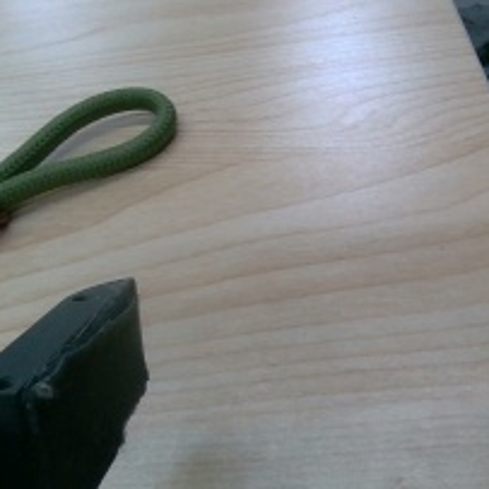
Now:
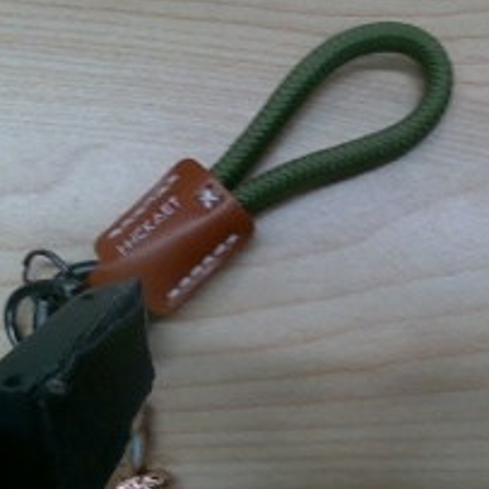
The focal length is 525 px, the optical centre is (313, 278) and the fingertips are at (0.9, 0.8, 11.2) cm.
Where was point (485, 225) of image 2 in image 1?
[206, 198]
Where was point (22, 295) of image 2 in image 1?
out of view
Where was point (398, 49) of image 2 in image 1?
[136, 105]
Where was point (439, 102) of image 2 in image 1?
[164, 126]
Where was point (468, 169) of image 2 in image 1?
[193, 168]
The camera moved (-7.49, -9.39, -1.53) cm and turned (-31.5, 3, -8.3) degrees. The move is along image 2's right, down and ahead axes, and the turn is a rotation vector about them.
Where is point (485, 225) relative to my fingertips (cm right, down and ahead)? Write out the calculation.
Same point in image 1: (206, 198)
Lens distortion: small
With the camera's turn undone = (206, 198) rotated by (31.5, -3, 8.3) degrees = (181, -193)
Shift in y = -193 - 225 = -418 px
Pixels from centre = -193 - 278 = -471 px
Depth = (focal length × move down - pixels from centre × move ahead) / shift = (525 × (-9.39) - (-471) × (-1.53)) / (-418) = (-4929.75 - 720.63) / (-418) = -5650.38 / (-418) = 13.5 cm
Right of the camera = (x - centre x) × depth / focal length = (485 - 313) × 13.5 / 525 = 4.4 cm
Down from the camera = (y - centre y) × depth / focal length = (225 - 278) × 13.5 / 525 = -1.4 cm
From the fingertips = (right, down, depth) - fingertips = (4.4, -1.4, 13.5) - (0.9, 0.8, 11.2) = (3.5, -2.2, 2.3) cm
Would the fingertips close on that exact spot? no
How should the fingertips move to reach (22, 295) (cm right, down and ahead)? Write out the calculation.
Same point in image 1: out of view, so can't triangulate
Depth by eye ≈ 12.2 cm
Right of the camera = (x - centre x) × depth / focal length = (22 - 313) × 12.2 / 525 = -6.8 cm
Down from the camera = (y - centre y) × depth / focal length = (295 - 278) × 12.2 / 525 = 0.4 cm
From the fingertips = (right, down, depth) - fingertips = (-6.8, 0.4, 12.2) - (0.9, 0.8, 11.2) = (-7.7, -0.4, 1.0) cm
Would the fingertips close on that exact spot? no
